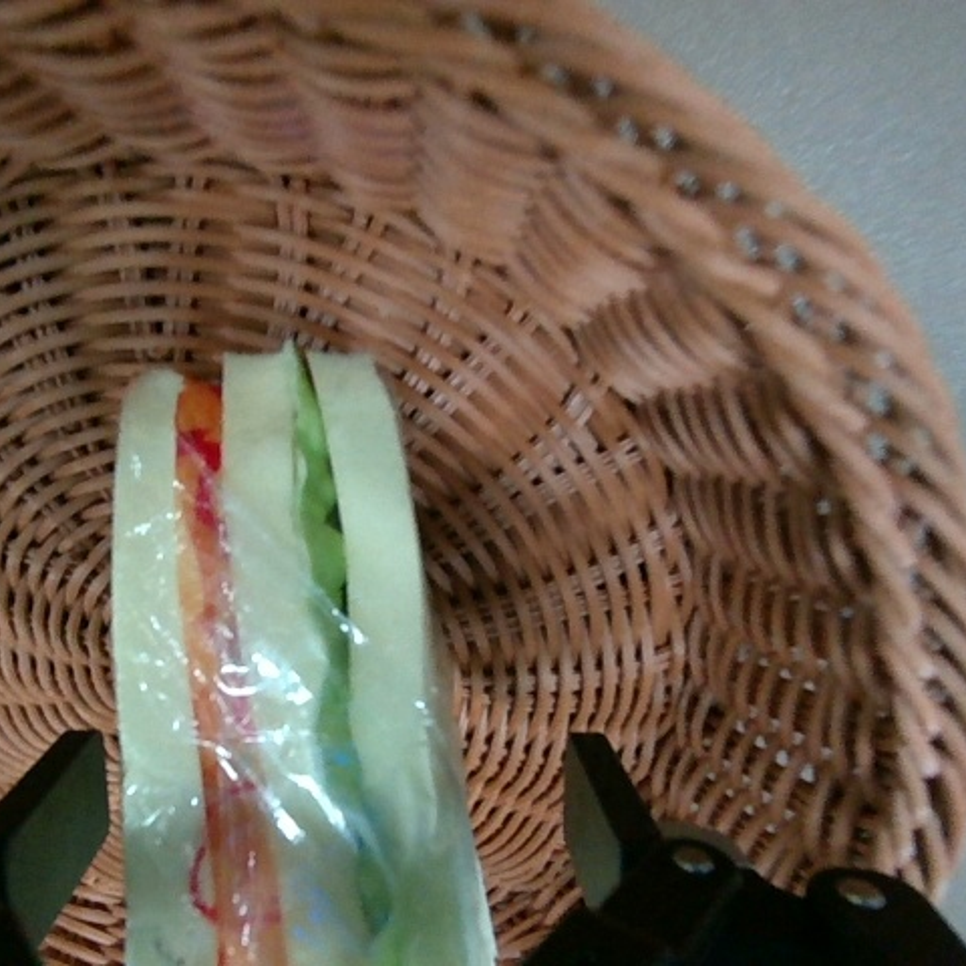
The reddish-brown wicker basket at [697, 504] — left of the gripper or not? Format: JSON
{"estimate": false}
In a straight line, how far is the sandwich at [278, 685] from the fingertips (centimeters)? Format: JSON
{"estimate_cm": 5.2}
